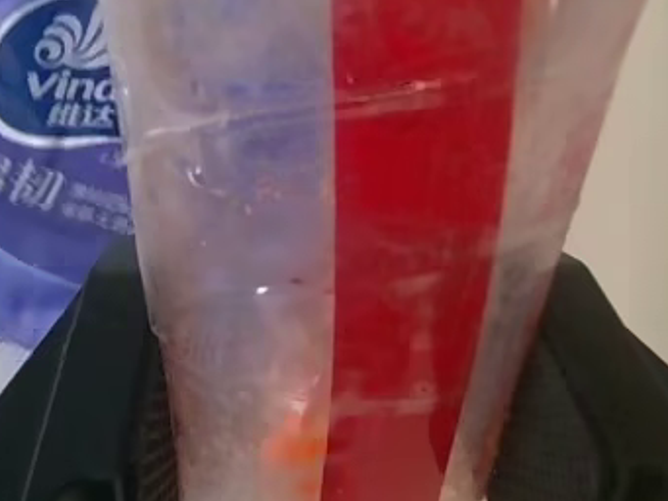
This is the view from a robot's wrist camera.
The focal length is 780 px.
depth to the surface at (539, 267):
0.07 m
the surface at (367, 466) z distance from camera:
0.08 m
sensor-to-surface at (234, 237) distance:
0.06 m
